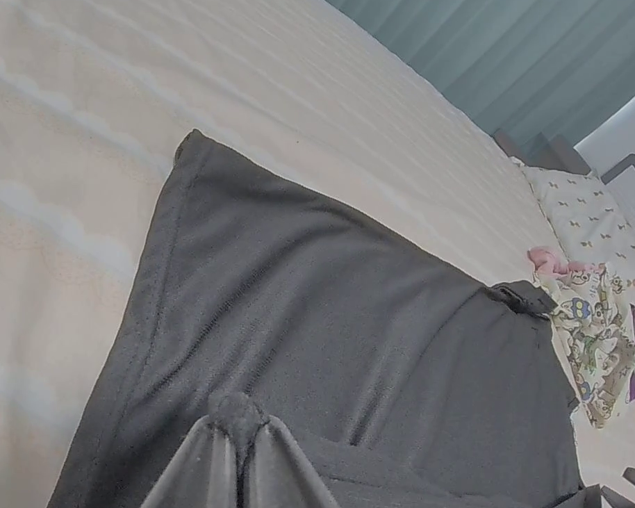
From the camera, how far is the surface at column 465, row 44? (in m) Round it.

1.39 meters

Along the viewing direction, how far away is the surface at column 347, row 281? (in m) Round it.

0.27 meters

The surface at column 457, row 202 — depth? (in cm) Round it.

57 centimeters

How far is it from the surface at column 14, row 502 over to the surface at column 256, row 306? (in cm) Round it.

15 centimeters

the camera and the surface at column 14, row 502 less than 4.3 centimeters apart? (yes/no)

no

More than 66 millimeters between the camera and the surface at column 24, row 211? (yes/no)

yes

